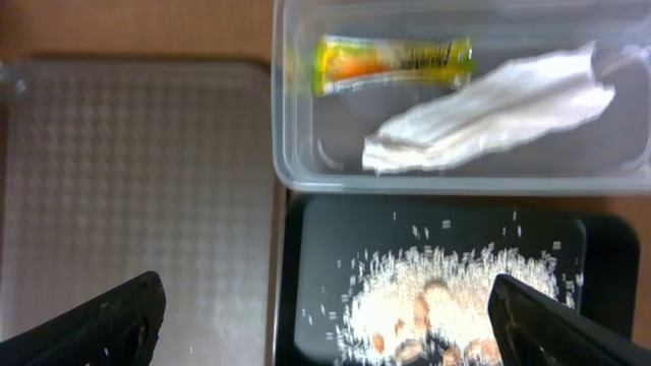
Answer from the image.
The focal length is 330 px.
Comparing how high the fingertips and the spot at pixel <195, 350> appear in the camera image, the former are higher.
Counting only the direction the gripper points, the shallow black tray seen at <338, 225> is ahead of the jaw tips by 18.7 cm.
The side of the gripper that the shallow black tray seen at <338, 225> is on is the right.
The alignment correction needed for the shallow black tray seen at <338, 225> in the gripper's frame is 1.3 cm to the right and 9.1 cm down.
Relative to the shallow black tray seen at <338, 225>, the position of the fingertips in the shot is lower.
